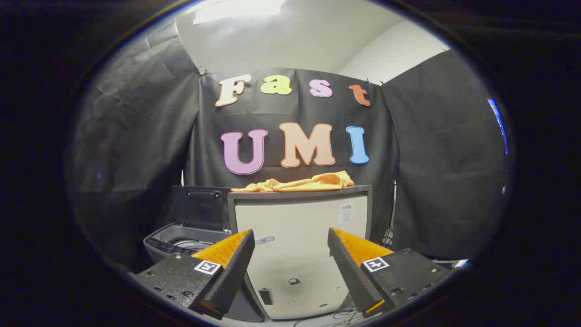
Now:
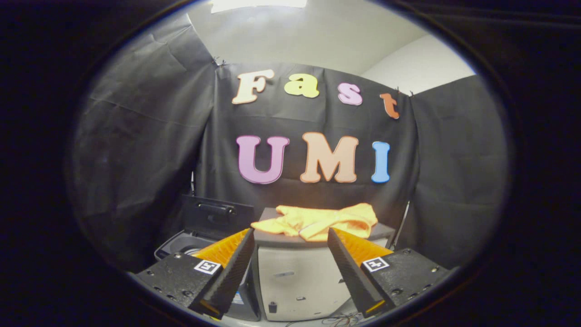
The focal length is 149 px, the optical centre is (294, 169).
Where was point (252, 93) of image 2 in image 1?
[232, 96]
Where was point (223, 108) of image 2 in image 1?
[207, 111]
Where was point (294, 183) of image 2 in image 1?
[276, 170]
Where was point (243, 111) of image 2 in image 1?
[225, 112]
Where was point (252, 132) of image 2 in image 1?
[234, 129]
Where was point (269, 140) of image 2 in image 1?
[250, 133]
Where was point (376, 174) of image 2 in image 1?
[355, 155]
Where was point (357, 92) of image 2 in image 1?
[327, 86]
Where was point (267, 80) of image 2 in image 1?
[245, 83]
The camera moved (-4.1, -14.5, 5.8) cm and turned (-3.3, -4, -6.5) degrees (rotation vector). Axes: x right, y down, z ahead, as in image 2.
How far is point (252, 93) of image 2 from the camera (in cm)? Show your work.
Match in image 1: (232, 96)
Lens distortion: too large to triangulate
Depth by eye ≈ 82.6 cm
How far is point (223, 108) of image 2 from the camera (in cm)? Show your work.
Match in image 1: (207, 111)
Lens distortion: too large to triangulate
Depth by eye ≈ 80.4 cm
